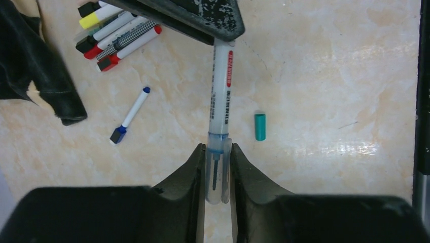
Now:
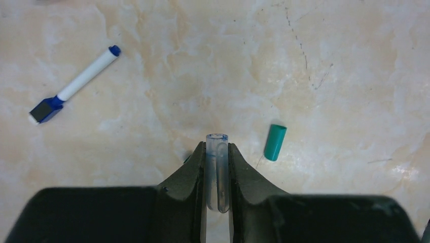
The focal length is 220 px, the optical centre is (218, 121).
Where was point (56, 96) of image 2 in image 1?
[121, 125]
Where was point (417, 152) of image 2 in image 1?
[377, 112]
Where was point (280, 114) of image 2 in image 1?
[259, 105]
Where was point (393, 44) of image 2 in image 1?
[324, 35]
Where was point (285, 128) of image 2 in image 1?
[264, 115]
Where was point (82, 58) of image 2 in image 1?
[131, 99]
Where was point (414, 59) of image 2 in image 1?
[345, 42]
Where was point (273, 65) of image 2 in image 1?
[243, 73]
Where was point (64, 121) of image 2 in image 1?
[128, 140]
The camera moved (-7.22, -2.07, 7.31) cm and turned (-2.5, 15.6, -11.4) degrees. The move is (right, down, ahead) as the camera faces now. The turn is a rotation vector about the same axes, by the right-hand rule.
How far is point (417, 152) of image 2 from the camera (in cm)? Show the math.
Same point in image 1: (377, 112)
Lens distortion: small
Without the rotation = (377, 112) rotated by (2.5, -15.6, 11.4) degrees = (299, 126)
Disparity in x = 299 - 417 = -118 px
Pixels from centre = 299 - 218 = 81 px
Depth = (focal length * move right - pixels from centre * move ahead) / disparity = (220 * (-7.22) - 81 * 7.31) / (-118) = (-1588.4 - 592.11) / (-118) = -2180.51 / (-118) = 18.5 cm
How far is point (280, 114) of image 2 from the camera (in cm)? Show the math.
Same point in image 1: (259, 105)
Lens distortion: small
Without the rotation = (259, 105) rotated by (2.5, -15.6, 11.4) degrees = (202, 98)
Disparity in x = 202 - 280 = -78 px
Pixels from centre = 202 - 218 = -16 px
Depth = (focal length * move right - pixels from centre * move ahead) / disparity = (220 * (-7.22) - (-16) * 7.31) / (-78) = (-1588.4 - (-116.96)) / (-78) = -1471.44 / (-78) = 18.9 cm
